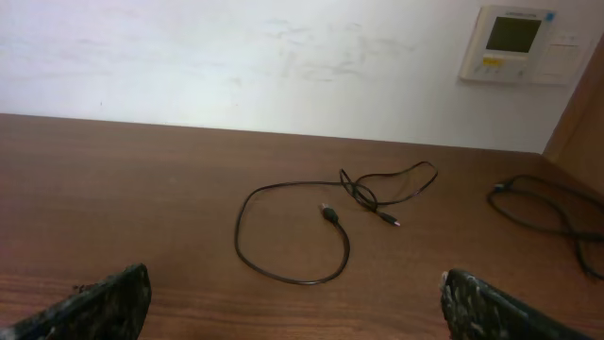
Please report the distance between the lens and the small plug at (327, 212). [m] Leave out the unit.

0.40

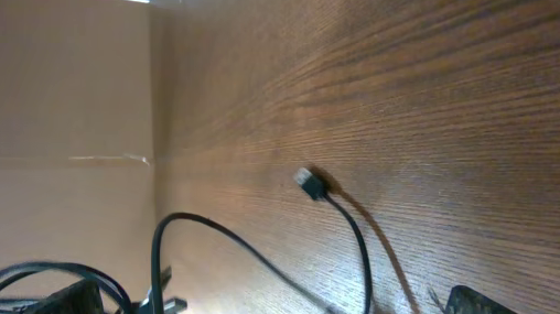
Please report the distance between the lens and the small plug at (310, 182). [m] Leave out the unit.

0.26

